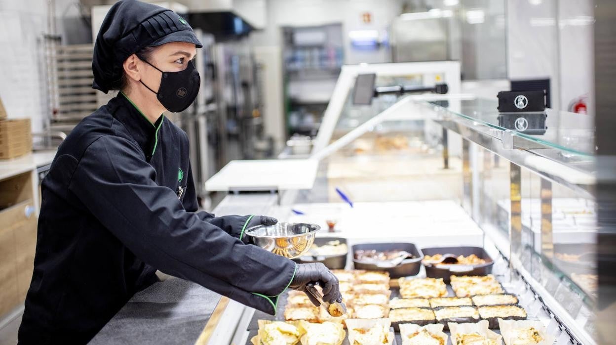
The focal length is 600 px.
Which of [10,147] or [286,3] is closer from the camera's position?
[10,147]

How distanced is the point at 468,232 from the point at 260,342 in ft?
4.27

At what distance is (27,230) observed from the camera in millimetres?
4426

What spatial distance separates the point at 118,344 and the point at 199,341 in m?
0.19

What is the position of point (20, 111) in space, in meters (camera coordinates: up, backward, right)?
(0.56, -5.57, -2.65)

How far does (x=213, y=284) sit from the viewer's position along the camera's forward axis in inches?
58.2

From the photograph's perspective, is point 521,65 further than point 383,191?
Yes

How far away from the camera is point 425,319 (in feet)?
6.71

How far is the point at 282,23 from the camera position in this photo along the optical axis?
11.0m

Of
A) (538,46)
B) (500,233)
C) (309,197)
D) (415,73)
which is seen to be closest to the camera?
(500,233)

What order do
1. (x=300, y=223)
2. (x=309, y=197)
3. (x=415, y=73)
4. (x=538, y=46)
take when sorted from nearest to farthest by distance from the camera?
(x=300, y=223)
(x=309, y=197)
(x=415, y=73)
(x=538, y=46)

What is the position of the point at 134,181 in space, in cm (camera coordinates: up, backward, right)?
(-2, -147, -42)

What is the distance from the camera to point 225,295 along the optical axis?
1.49 metres

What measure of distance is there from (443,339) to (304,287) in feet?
2.05

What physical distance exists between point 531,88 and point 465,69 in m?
5.06

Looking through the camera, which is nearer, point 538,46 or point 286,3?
point 538,46

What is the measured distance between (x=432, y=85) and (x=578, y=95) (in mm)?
2271

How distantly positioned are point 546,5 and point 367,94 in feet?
9.92

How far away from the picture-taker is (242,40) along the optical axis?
1112 centimetres

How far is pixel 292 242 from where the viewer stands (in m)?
1.79

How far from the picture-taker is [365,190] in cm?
356

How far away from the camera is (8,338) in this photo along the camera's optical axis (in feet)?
12.8

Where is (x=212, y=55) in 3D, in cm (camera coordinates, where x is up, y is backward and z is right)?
(157, -810, -128)
